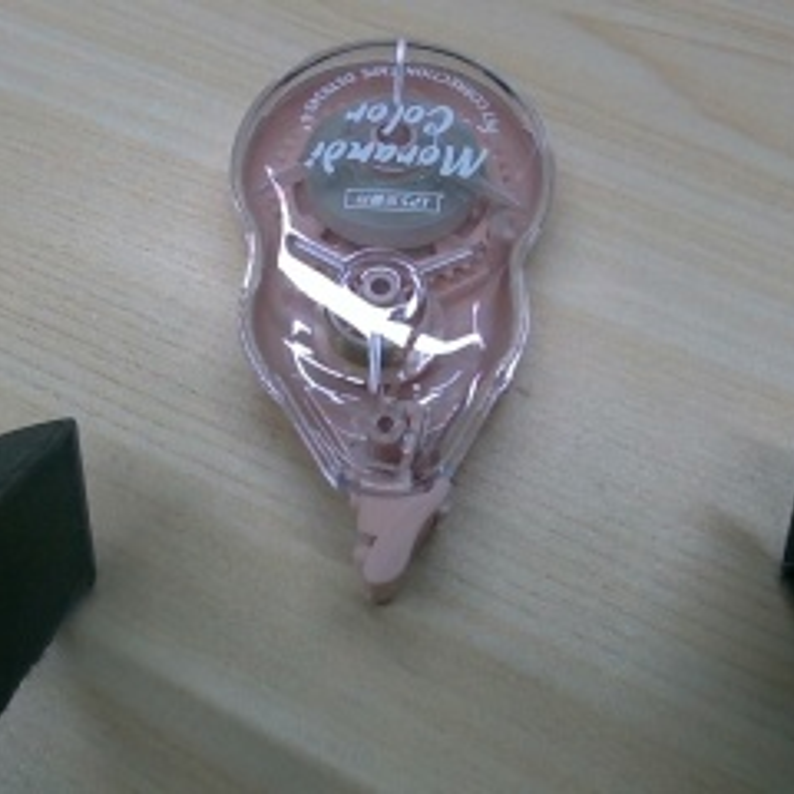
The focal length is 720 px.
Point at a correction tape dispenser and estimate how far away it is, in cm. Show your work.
Position in the image: (392, 153)
Endpoints: (244, 297), (525, 342)
Size in pixels = √((525 - 244)² + (342 - 297)²) = 285 px
Actual size ≈ 4.3 cm
Depth = focal length × actual size / size in pixels = 720 × 4.3 / 285 = 10.9 cm
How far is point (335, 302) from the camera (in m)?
0.10
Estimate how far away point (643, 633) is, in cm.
9.6
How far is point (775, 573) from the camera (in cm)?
9.9
